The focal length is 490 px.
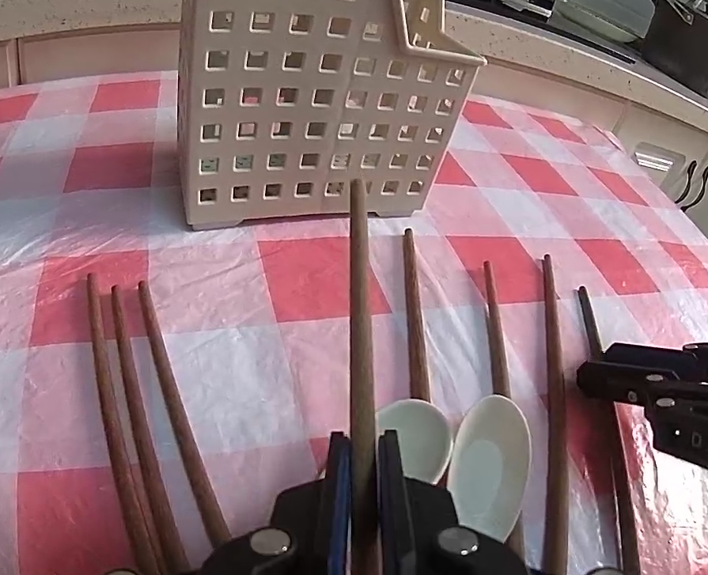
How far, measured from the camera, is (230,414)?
0.179 m

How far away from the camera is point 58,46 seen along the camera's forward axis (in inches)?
13.31

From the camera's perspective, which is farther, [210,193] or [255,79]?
[210,193]

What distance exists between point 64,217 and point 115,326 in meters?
0.092

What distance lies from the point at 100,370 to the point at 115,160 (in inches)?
6.65

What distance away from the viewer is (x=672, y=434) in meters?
0.142

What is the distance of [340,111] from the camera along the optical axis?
0.228 meters

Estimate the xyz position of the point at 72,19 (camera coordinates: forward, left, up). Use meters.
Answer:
(0.314, 0.234, 0.229)

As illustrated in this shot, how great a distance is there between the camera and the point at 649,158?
698 mm

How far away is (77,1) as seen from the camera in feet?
0.999

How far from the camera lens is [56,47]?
339mm

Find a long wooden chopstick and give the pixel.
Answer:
(357, 314)

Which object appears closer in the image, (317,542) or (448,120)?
(317,542)

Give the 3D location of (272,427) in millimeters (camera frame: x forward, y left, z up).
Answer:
(179, 31, -53)

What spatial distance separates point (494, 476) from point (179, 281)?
0.537 ft

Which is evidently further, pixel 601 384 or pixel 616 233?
pixel 616 233

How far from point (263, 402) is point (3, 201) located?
21.0cm

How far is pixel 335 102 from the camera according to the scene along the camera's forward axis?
0.223 meters

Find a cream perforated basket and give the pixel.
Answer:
(310, 93)
